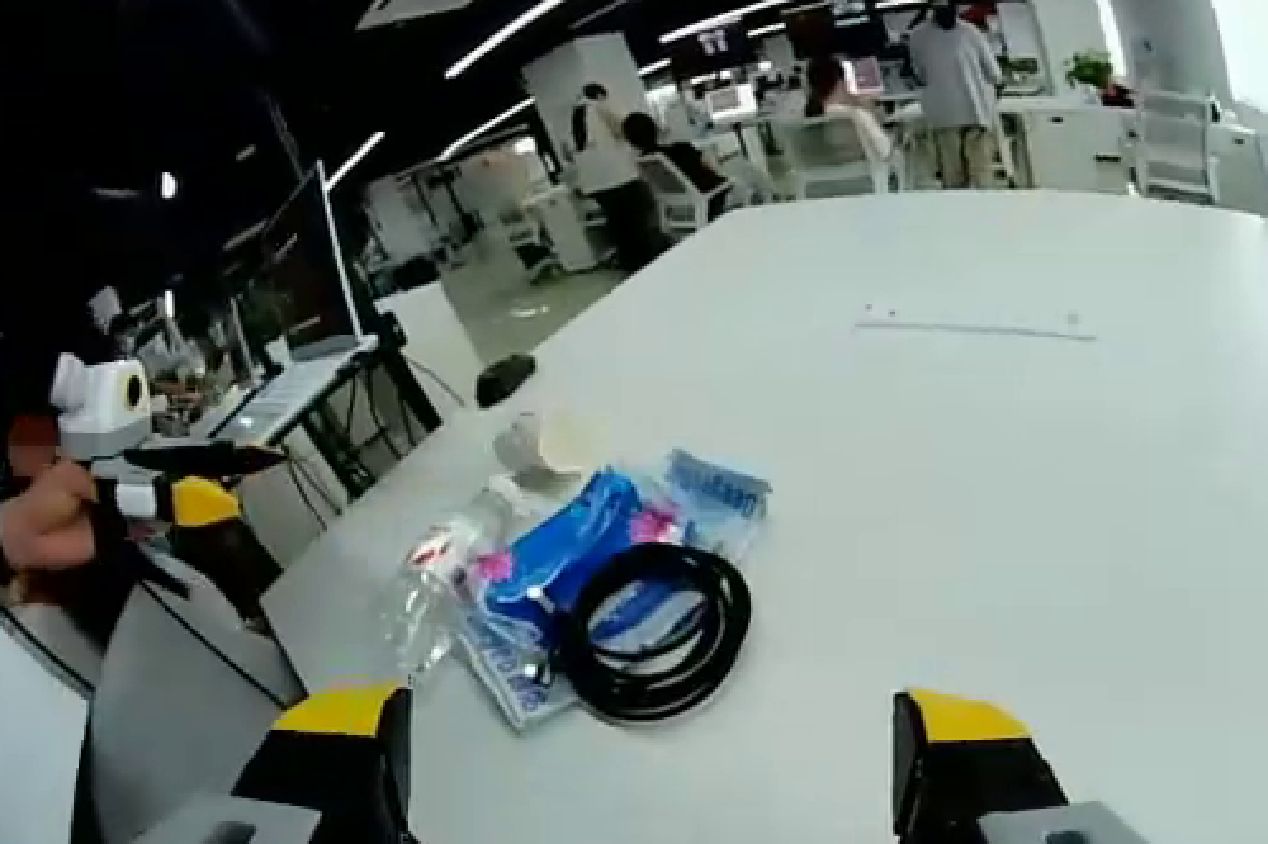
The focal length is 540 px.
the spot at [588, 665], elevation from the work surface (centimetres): 2.0
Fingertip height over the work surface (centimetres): 13.4
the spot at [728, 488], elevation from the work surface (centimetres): 2.5
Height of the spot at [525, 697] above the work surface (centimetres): 1.7
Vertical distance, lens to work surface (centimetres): 24.8
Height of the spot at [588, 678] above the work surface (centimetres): 1.7
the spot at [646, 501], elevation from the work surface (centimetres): 2.6
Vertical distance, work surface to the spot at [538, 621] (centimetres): 2.7
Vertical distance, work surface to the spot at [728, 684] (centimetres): 0.0
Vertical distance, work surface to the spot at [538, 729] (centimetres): 0.0
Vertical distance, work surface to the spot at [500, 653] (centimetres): 2.3
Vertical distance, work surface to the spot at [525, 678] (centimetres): 1.8
